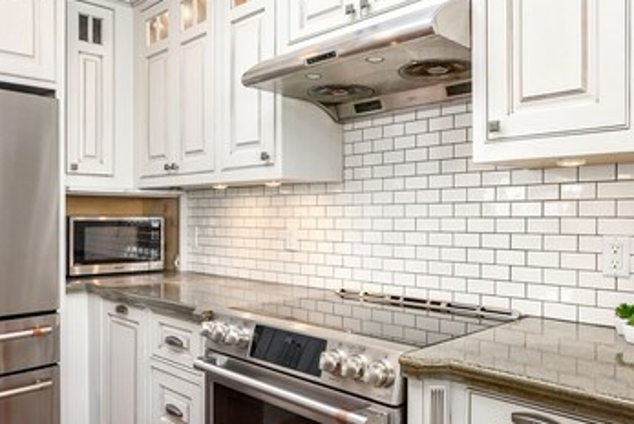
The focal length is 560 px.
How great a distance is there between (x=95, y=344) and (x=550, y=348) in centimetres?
212

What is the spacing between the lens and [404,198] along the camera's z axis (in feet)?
7.23

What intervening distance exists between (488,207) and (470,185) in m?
0.11

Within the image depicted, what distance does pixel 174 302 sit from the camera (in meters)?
2.13

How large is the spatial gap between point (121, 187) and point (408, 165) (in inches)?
65.4

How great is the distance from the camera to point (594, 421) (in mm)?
1103

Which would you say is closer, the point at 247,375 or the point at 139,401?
the point at 247,375

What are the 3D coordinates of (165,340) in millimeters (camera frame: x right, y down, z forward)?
(-606, 516, 2218)

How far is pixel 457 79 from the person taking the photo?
1980 mm

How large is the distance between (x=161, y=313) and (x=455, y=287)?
1.16 meters

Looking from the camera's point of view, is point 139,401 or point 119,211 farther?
point 119,211

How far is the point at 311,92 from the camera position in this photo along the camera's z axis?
220cm

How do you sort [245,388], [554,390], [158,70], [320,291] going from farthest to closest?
1. [158,70]
2. [320,291]
3. [245,388]
4. [554,390]

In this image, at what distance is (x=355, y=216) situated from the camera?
2390 millimetres

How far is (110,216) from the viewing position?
321 centimetres

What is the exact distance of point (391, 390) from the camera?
1389 millimetres

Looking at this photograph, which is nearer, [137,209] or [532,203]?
[532,203]

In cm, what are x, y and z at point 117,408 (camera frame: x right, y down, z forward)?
(-91, 90, 254)

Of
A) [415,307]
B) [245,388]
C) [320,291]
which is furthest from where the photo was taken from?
[320,291]

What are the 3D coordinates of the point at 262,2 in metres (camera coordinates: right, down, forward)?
(-0.22, -0.85, 2.30)

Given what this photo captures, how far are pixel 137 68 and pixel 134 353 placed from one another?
5.15 ft

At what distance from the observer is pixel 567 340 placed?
151cm

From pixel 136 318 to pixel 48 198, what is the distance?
0.70 metres
